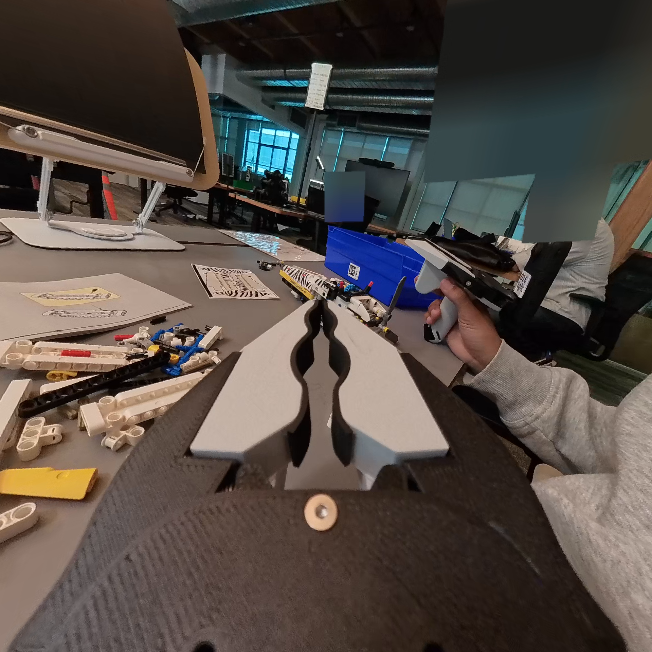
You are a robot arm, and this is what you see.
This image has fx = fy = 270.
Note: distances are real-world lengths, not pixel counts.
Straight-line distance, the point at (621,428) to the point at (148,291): 477 millimetres.
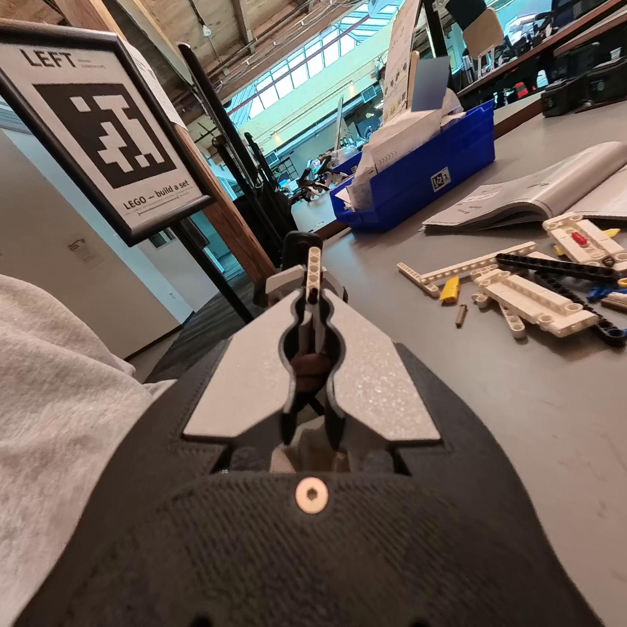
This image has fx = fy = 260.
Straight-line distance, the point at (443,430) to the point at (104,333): 4943 millimetres.
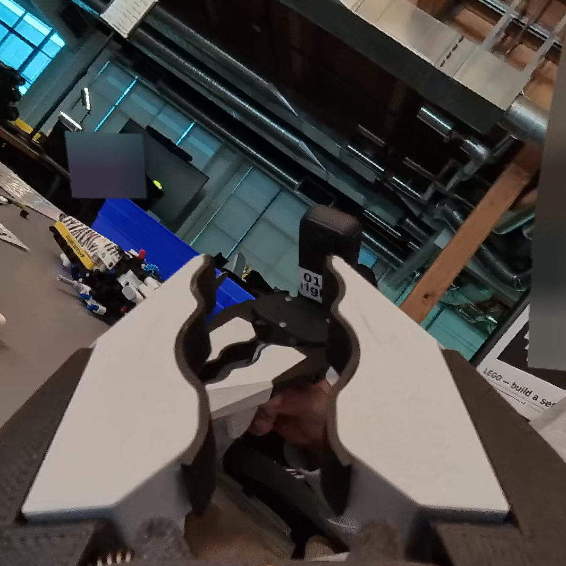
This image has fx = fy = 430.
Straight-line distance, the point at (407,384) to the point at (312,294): 264 millimetres.
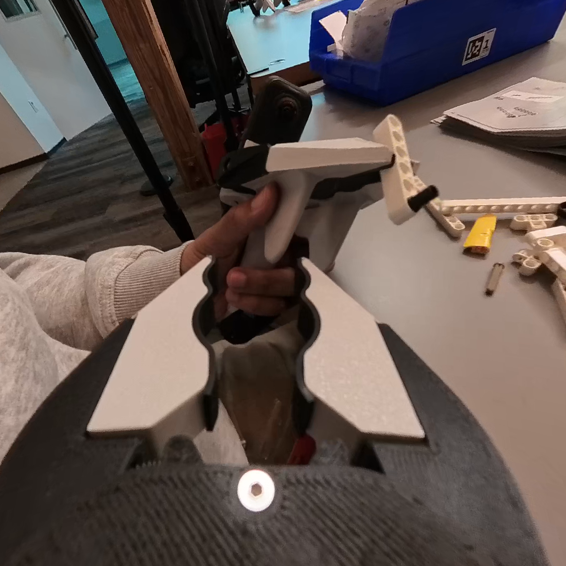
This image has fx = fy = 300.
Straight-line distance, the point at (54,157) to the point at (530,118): 4401 millimetres.
